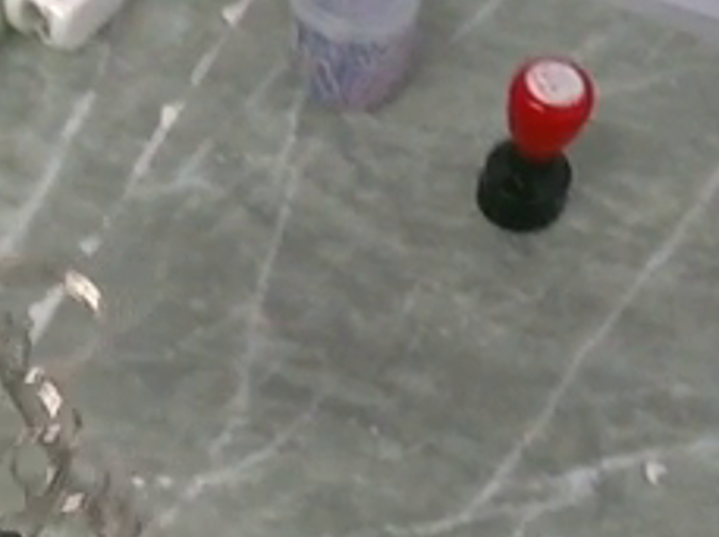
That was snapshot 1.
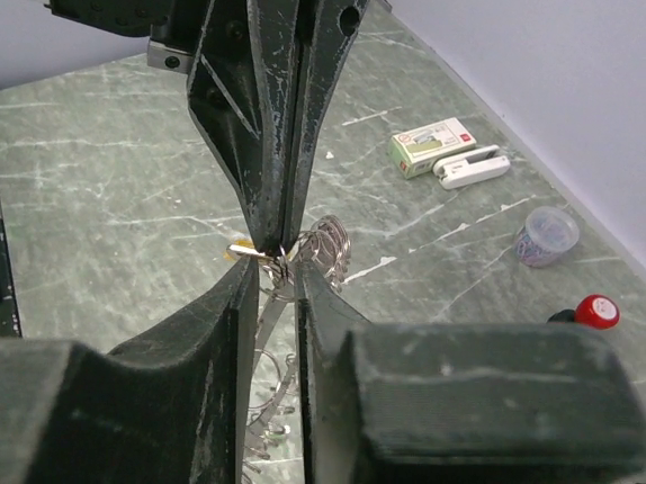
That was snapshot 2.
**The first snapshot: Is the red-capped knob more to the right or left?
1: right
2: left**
1

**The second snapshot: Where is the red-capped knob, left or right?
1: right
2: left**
1

